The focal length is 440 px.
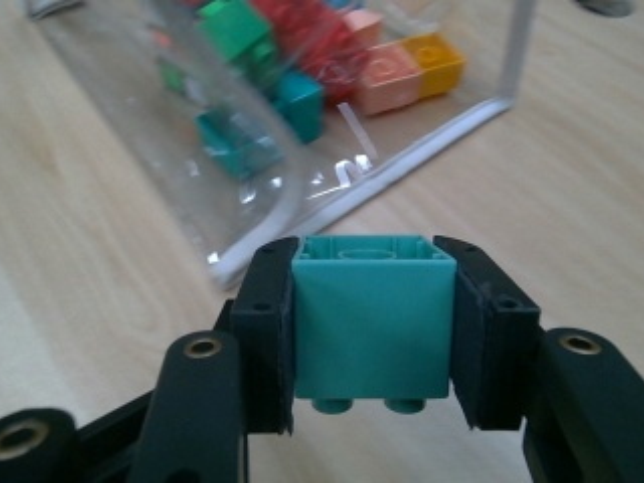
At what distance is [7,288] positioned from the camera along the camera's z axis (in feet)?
0.598

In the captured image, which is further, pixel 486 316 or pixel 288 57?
pixel 288 57

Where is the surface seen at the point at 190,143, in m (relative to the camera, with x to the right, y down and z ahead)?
(-0.069, -0.051, 0.231)

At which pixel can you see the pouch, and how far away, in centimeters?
[387, 162], 22.6 centimeters

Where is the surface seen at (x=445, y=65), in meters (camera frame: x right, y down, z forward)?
(0.070, -0.100, 0.246)

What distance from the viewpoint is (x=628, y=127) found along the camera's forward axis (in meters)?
0.258

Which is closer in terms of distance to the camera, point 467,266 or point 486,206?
point 467,266

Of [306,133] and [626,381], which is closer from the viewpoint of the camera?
[626,381]

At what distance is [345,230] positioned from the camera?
0.678ft

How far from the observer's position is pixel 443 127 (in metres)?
0.241

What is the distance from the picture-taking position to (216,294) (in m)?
0.185

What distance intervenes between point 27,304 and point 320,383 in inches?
6.04

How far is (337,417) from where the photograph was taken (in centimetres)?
16.1

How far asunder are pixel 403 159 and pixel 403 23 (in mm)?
137

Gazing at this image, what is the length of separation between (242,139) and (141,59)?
0.379 ft

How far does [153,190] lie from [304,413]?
0.127m

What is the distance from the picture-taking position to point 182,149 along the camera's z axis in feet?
0.750

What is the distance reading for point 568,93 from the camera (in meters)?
0.273

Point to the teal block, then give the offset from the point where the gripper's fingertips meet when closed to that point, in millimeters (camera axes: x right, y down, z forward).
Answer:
[373, 316], offset (-1, 8, -31)
